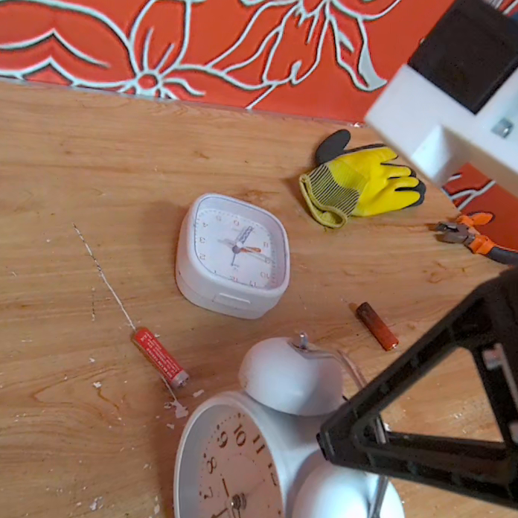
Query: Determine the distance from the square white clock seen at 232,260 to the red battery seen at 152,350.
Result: 10.7 centimeters.
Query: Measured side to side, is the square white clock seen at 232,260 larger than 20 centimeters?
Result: No.
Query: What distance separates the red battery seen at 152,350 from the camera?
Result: 35.4 centimeters.
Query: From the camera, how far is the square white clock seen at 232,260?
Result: 41.3 centimeters.
